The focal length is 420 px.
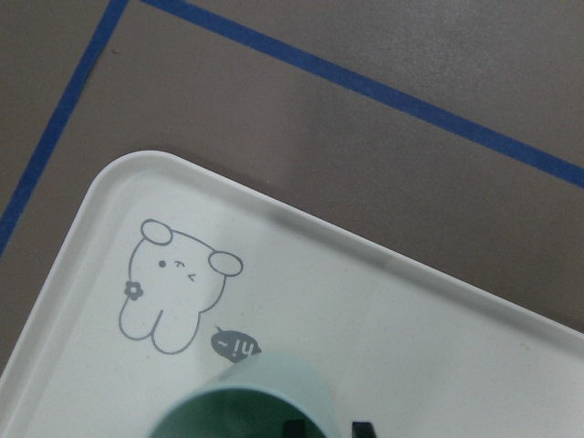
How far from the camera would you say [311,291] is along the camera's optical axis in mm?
225

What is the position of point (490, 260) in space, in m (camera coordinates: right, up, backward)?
(0.107, -0.023, -0.226)

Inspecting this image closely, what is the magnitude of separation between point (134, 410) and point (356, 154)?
0.596 ft

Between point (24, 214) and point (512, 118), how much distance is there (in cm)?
27.4

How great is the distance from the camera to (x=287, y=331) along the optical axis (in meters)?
0.224

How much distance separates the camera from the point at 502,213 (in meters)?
0.227

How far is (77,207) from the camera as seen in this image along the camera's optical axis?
0.764 ft

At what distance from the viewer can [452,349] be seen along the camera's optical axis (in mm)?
221

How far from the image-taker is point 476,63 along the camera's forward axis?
232 millimetres

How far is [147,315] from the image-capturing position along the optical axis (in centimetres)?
22.6

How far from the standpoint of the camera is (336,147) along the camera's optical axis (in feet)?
0.759

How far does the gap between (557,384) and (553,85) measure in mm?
161

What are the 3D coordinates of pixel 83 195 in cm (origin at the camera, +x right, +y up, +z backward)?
(-11.6, 1.2, -23.3)

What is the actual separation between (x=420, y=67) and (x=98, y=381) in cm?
24.5

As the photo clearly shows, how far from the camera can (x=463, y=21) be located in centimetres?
23.4

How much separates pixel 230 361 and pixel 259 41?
17.6 cm

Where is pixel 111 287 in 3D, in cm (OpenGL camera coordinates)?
(-9.7, -3.8, -22.7)

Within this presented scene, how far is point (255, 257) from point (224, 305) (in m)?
0.030
